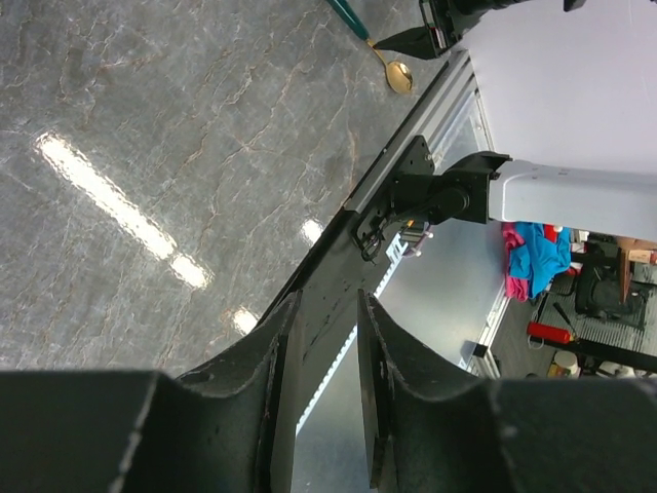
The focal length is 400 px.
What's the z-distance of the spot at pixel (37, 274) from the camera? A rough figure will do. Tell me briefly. 0.27 metres, roughly.
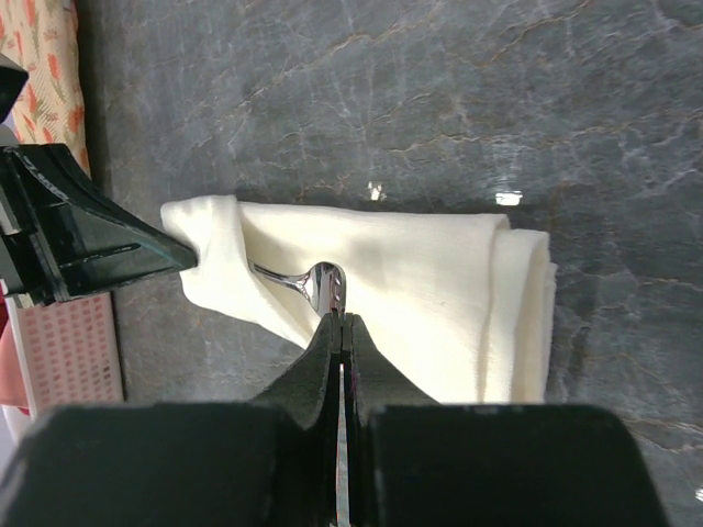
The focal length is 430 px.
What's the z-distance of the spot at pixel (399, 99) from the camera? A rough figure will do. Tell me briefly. 0.19 metres, roughly.
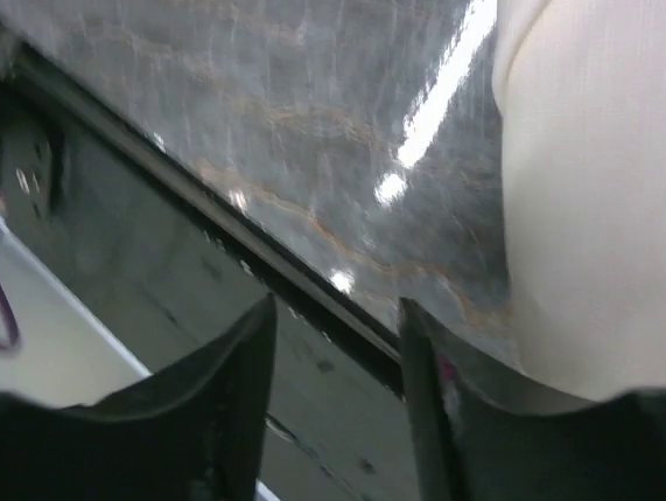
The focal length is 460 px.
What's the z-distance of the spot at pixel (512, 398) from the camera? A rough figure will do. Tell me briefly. 0.07 metres, roughly.
